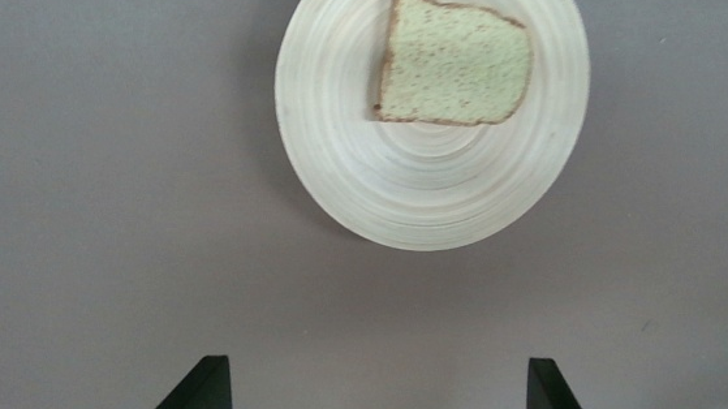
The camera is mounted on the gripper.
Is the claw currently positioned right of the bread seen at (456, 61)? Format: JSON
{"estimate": false}
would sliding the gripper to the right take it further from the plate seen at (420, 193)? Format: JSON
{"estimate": false}
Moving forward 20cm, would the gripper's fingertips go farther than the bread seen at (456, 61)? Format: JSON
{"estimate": false}
